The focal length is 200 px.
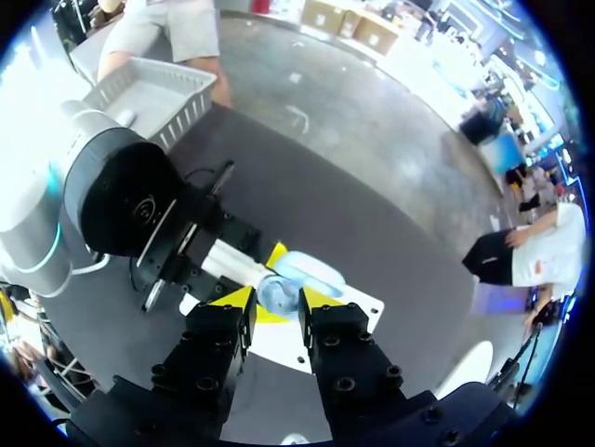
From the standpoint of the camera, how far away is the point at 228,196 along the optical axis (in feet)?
0.960

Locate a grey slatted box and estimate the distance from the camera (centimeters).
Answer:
(153, 88), 32.2 centimeters

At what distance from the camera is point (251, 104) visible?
1243 millimetres

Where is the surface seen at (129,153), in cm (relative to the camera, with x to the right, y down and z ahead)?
(-7.0, -2.9, 6.5)

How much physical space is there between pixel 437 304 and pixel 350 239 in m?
0.276

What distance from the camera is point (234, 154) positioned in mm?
311

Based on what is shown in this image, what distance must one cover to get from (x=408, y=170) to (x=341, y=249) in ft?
4.576

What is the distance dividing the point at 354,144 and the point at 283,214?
1211mm

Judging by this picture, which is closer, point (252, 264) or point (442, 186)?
point (252, 264)

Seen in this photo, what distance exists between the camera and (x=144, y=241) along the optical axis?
0.357 ft

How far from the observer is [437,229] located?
1.214 metres

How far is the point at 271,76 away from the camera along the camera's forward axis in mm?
1356

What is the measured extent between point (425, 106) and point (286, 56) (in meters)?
1.704

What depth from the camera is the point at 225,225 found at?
13.5cm

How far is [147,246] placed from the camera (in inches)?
4.26

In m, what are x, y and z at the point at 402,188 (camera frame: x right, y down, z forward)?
(0.848, -0.208, 1.248)

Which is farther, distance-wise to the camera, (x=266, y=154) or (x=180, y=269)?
(x=266, y=154)
